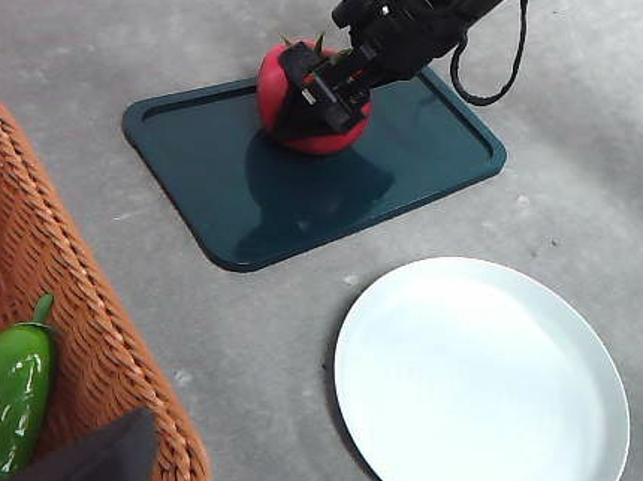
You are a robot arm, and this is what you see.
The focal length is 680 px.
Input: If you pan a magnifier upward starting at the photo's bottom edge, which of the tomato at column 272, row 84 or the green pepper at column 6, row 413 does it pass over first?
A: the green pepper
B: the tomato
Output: A
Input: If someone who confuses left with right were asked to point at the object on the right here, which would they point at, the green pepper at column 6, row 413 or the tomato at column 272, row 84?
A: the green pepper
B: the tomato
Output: A
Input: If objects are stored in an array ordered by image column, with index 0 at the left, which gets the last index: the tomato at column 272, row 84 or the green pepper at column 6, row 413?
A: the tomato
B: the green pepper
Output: A
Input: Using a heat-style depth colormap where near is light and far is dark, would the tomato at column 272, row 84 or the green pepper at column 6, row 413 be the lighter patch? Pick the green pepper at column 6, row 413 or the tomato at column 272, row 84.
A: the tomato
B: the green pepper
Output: B
